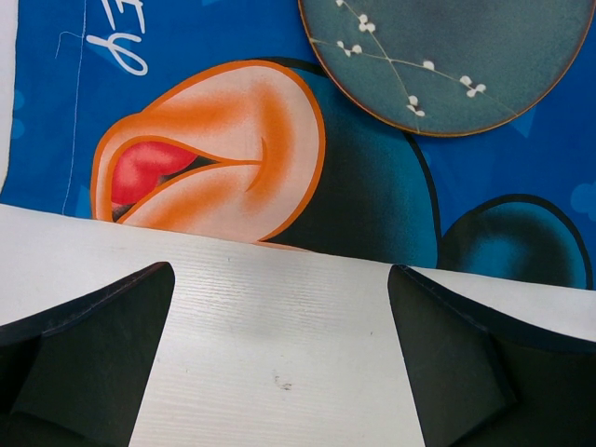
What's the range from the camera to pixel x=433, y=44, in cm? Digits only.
27.1
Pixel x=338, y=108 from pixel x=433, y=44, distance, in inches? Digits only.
3.4
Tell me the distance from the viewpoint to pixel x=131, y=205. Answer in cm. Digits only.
27.9
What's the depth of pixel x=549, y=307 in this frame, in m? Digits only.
0.311
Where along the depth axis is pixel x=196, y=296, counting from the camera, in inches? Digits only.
11.6
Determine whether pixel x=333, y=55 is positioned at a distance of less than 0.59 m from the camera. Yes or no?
yes
